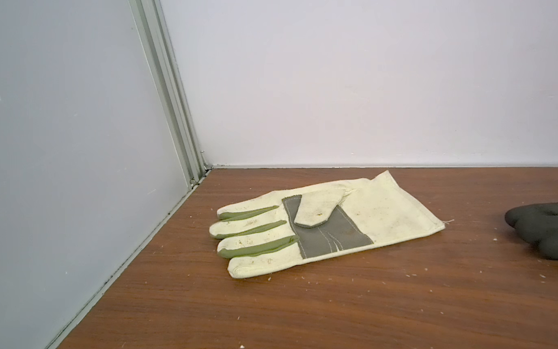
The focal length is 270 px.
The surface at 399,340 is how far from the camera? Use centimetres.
19.5 cm.

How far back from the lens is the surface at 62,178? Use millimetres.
323 mm.

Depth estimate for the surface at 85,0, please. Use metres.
0.377 m.

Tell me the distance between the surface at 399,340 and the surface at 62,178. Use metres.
0.378 m.

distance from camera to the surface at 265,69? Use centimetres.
48.0 cm.

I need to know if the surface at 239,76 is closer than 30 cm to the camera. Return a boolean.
False

